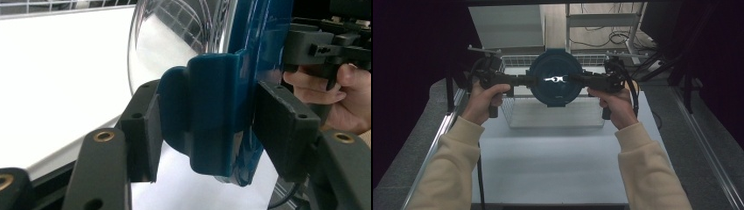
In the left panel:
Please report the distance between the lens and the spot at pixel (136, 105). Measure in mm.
88 mm
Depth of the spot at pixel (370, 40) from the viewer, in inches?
7.1 in
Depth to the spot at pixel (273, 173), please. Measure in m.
0.614 m
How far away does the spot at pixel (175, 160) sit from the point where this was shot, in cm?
48.1 cm
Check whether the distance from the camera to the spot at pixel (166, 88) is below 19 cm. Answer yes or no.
yes
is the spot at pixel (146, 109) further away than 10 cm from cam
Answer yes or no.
no
